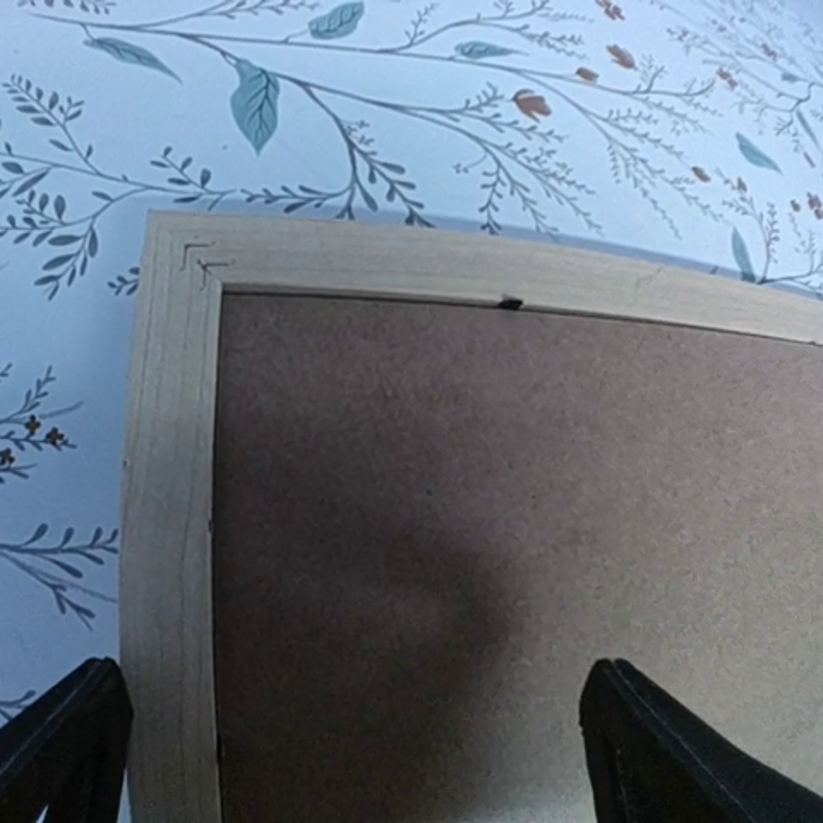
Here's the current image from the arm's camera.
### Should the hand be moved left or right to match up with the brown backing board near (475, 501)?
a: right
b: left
a: right

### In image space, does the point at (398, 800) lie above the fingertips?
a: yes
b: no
b: no

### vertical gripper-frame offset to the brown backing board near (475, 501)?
Up by 5 mm

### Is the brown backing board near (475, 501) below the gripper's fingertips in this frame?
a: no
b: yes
a: no

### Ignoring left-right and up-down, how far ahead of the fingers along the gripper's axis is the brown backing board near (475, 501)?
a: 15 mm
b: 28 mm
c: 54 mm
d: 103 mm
c: 54 mm

